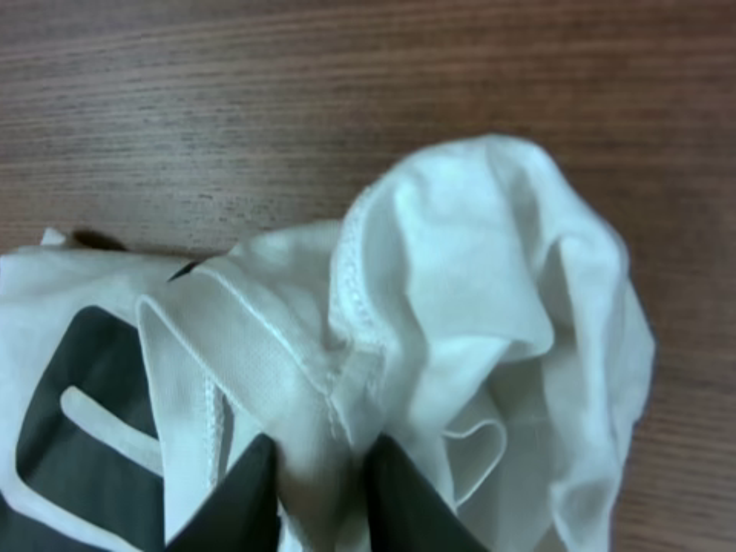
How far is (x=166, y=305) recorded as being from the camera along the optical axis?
102mm

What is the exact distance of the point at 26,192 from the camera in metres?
0.181

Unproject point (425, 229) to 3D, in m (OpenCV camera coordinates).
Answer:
(0.011, -0.009, 0.094)

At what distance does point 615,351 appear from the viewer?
3.99 inches

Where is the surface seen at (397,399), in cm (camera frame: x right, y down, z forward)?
(0.5, 2.3, 9.3)

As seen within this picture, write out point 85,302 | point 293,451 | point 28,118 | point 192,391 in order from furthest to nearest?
point 28,118 → point 85,302 → point 192,391 → point 293,451

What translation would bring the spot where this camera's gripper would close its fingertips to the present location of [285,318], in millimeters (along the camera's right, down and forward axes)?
(-9, -26, 2)

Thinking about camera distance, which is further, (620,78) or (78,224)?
(78,224)

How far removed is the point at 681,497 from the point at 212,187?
0.165 metres

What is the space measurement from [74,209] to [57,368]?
0.072m

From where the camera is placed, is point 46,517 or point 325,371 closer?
point 325,371

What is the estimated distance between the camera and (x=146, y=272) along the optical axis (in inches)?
5.53

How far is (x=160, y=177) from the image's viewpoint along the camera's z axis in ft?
0.546

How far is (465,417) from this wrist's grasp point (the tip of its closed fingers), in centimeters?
2.8

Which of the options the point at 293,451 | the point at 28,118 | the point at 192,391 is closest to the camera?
the point at 293,451

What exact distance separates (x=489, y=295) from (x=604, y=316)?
2.2 cm

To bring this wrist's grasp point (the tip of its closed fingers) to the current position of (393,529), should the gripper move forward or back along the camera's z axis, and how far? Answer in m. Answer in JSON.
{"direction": "back", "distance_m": 0.030}

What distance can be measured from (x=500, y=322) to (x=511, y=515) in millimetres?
52

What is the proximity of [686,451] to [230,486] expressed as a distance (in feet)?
0.419

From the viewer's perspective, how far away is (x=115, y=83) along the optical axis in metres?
0.165

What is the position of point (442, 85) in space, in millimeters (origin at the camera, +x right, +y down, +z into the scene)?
(21, -54, 141)

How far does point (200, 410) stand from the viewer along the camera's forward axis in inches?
4.40

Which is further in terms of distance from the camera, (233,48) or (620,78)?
(233,48)

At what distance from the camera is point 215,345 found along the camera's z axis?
96mm

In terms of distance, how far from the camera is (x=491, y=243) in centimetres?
9.4

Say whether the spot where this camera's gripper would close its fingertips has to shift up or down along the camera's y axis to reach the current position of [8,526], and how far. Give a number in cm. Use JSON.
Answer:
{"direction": "down", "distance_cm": 3.6}
